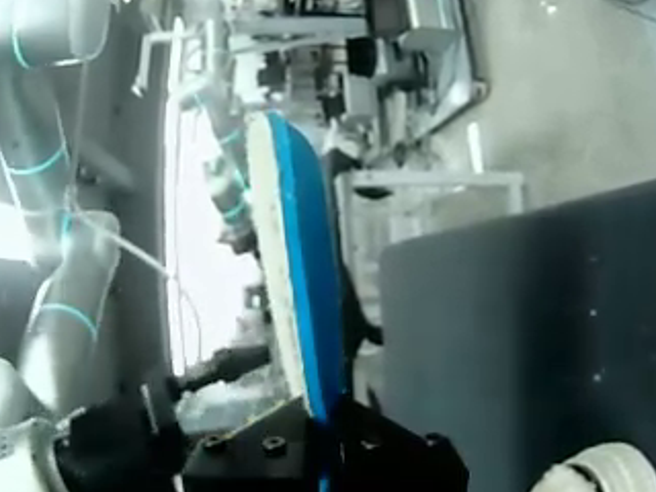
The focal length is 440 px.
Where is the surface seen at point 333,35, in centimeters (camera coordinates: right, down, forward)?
(2.9, -107.7, 203.8)

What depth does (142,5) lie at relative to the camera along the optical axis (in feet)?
14.57

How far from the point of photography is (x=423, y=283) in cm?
56.6

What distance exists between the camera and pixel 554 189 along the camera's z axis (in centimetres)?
130.3

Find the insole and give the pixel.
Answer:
(294,275)

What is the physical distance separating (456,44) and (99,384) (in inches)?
199.09

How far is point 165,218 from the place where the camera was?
490.8 cm

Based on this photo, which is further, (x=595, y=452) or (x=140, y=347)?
(x=140, y=347)

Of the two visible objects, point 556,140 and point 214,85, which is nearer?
point 556,140

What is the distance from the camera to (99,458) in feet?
0.79

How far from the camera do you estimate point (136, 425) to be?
27.0 centimetres

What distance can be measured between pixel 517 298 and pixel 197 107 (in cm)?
131.5

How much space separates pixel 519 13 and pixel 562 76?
373 millimetres

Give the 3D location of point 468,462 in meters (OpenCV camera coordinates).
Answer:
(0.156, 0.238, 0.418)

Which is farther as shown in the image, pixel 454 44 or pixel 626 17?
pixel 454 44

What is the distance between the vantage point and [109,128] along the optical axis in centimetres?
444.6

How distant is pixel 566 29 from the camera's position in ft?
3.61

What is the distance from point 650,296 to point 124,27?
18.451 ft
